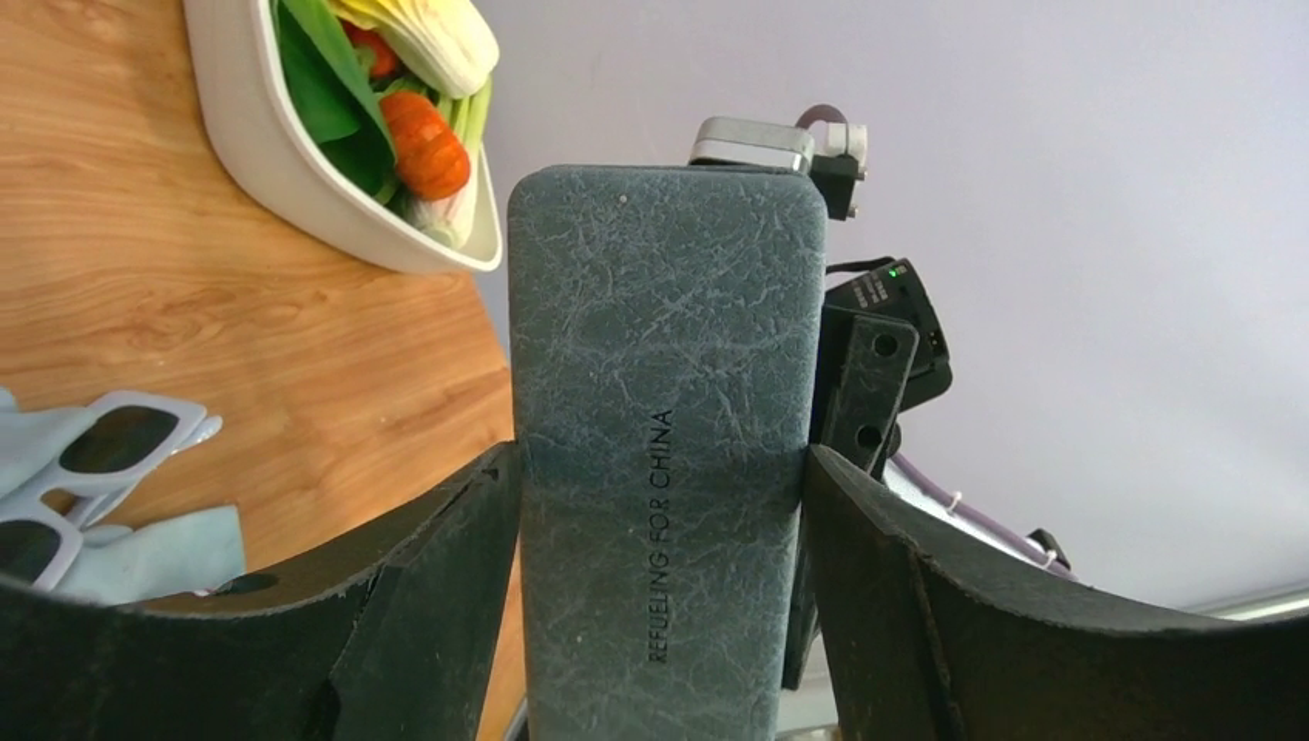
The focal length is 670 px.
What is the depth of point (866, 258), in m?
0.740
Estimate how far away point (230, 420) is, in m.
0.382
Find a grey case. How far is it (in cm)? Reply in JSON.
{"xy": [666, 255], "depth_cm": 12.9}
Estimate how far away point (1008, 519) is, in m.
0.781
